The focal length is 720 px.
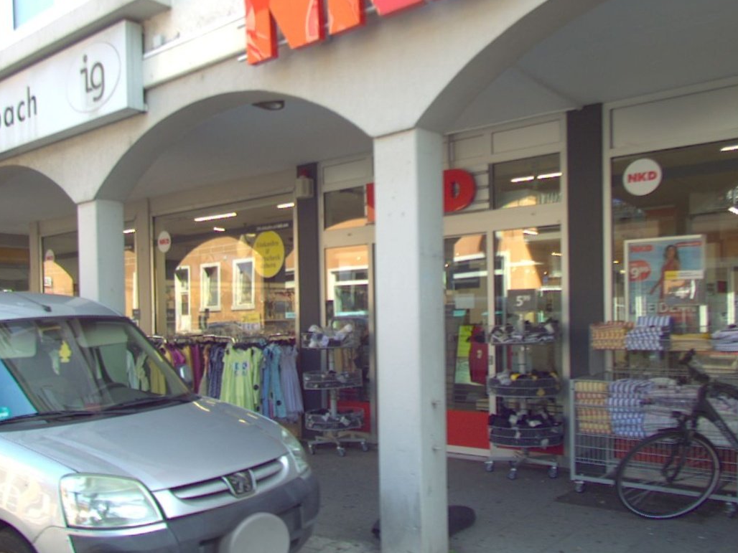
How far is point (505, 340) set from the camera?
35.0 feet

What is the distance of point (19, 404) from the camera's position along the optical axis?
15.0 ft

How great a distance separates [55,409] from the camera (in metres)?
4.80

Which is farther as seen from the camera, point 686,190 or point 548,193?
point 686,190

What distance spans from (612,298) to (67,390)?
4.59 m

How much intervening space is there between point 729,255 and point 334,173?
13.8 feet

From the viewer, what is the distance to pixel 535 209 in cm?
696

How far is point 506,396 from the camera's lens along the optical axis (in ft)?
35.0

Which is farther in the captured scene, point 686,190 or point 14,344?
point 686,190

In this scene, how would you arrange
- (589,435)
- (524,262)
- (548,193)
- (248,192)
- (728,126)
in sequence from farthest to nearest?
(524,262) → (248,192) → (548,193) → (589,435) → (728,126)

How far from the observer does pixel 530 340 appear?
634 centimetres

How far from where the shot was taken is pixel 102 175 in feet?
19.5

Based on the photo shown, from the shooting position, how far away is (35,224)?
12.4 metres

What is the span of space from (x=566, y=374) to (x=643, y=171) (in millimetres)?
1805

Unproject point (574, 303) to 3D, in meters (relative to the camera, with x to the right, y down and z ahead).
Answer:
(1.85, 0.24, 6.73)

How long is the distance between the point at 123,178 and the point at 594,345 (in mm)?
4360

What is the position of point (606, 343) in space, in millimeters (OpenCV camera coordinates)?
(1953, 550, 6156)

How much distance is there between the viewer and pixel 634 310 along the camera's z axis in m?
6.43

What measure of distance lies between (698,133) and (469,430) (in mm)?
3325

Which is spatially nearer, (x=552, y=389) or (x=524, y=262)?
(x=552, y=389)

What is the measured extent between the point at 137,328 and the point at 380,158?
1921 millimetres

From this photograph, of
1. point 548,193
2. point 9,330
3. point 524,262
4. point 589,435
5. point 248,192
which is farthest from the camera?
point 524,262

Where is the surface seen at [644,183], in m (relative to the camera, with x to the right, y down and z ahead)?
(2.32, -0.75, 6.43)
